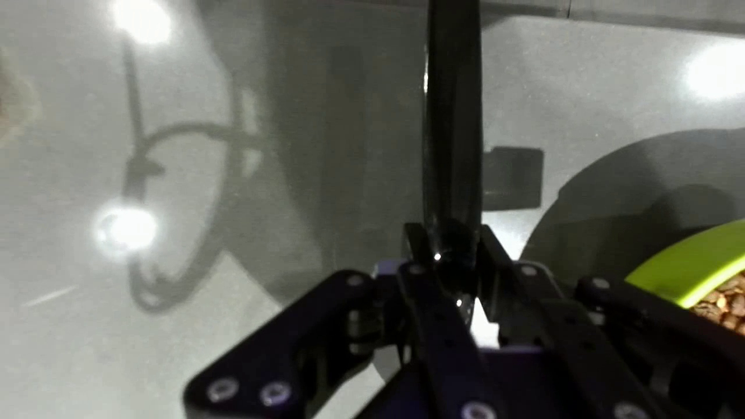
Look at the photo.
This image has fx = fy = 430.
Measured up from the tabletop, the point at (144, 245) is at 0.000 m.
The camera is 0.234 m above the tabletop.
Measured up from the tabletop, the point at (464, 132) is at 0.081 m.
